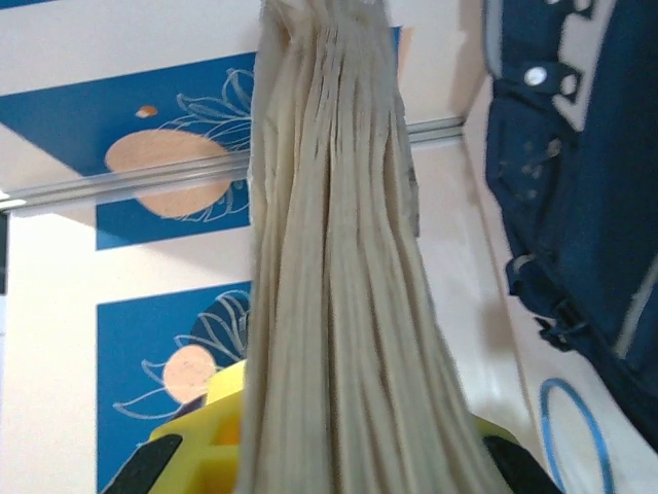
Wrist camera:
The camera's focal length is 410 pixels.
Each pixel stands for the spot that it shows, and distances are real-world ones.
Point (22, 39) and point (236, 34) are 9.9 inches apart.
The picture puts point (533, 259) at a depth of 16.7 inches.
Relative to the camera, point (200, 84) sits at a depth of 23.2 inches.
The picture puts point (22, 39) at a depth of 18.7 inches.
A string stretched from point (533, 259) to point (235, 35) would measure 17.6 inches.
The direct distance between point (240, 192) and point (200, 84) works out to 9.6 inches.
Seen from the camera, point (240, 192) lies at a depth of 31.4 inches.
